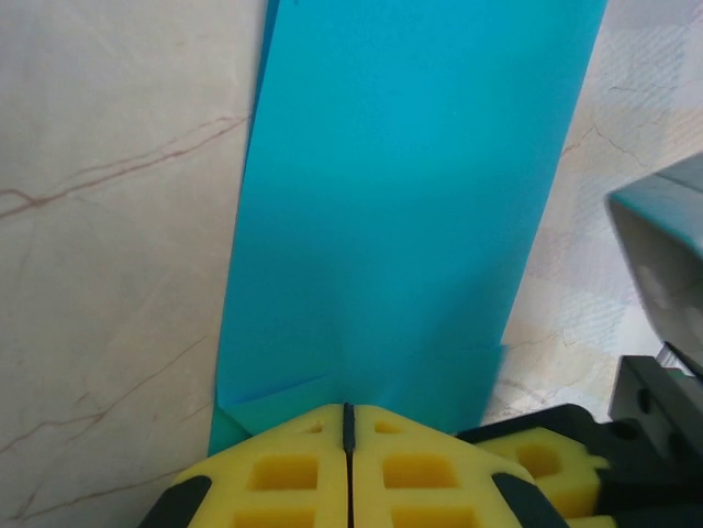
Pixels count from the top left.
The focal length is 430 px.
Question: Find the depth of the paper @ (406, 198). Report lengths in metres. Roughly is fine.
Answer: about 0.09 metres

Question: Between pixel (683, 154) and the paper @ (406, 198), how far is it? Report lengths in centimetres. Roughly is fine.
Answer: about 28 centimetres

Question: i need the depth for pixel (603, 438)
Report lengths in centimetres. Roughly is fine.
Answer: about 11 centimetres

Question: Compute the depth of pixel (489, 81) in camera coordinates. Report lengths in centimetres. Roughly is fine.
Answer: about 10 centimetres

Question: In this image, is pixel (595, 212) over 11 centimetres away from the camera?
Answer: yes

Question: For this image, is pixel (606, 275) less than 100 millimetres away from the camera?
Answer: no

